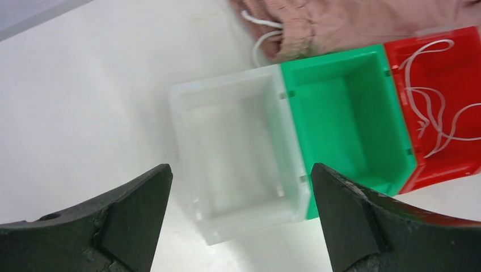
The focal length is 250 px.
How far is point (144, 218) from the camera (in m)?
0.107
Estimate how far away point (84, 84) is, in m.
0.318
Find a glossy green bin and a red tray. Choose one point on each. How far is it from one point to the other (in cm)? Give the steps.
Glossy green bin: pixel (353, 136), depth ≈ 33.6 cm
Red tray: pixel (444, 71), depth ≈ 31.8 cm
Difference in the image plane ≈ 14.2 cm
Depth difference = 33.6 - 31.8 = 1.8 cm
Distance = √(difference in the image plane² + depth difference²) = √(14.2² + 1.8²) = 14.3 cm
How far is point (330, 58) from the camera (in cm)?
26.5
